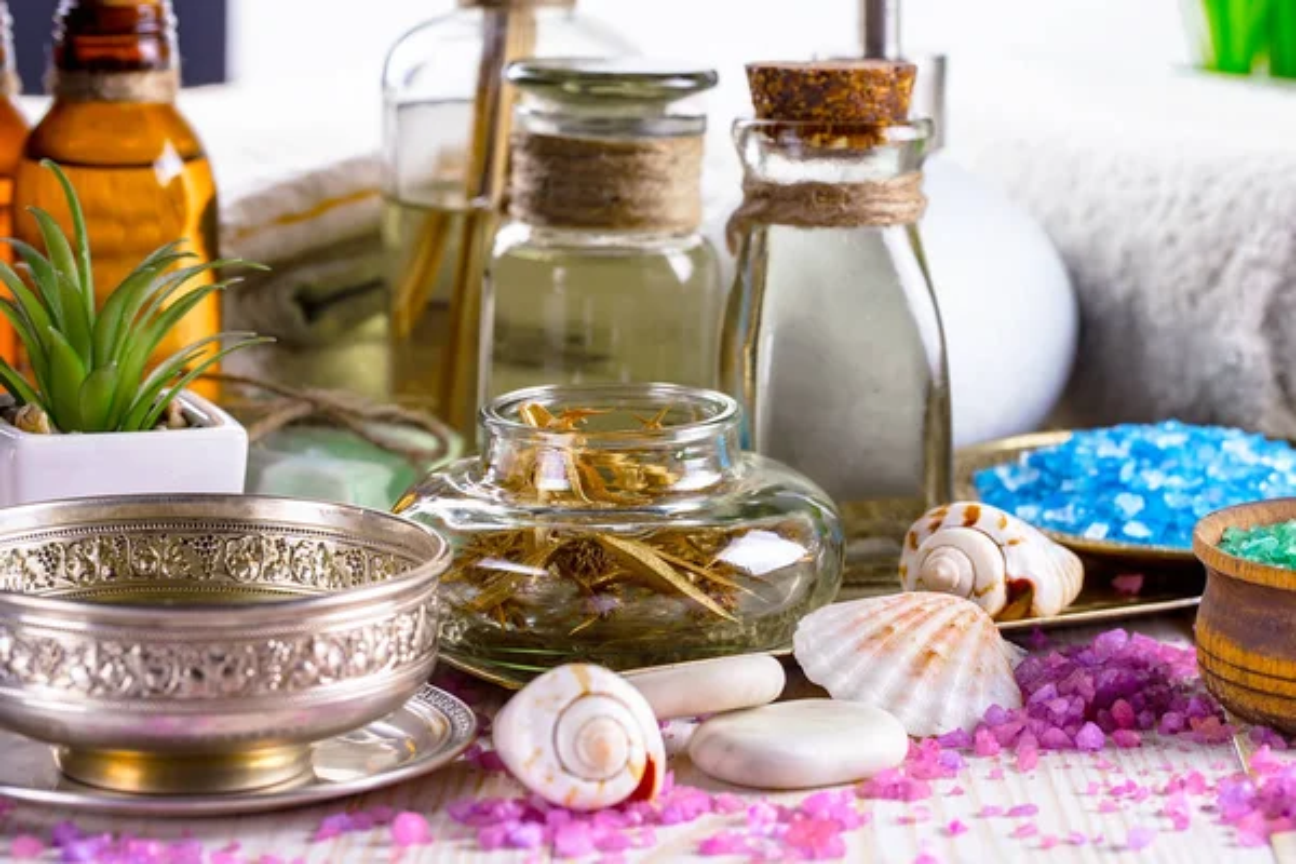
- measured depth of the smooth white stone at pixel [800, 744]: 0.662 metres
- depth to the scallop seashell at pixel [912, 659]: 0.710 metres
- the small glass jar at pixel [625, 532] z distance from camera: 0.707 metres
